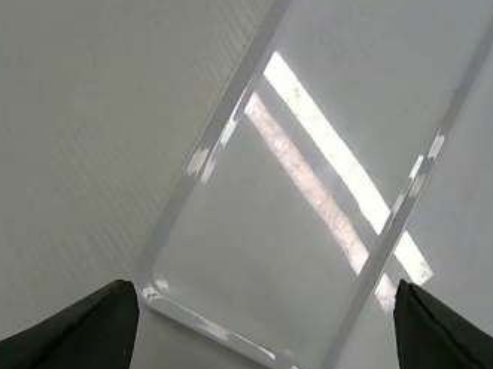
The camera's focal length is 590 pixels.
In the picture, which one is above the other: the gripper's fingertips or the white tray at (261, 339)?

In the picture, the gripper's fingertips are above the white tray at (261, 339).

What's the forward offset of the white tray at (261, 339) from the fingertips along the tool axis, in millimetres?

The gripper's remaining advance to be level with the white tray at (261, 339) is 63 mm.

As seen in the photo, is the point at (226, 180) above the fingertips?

Yes.

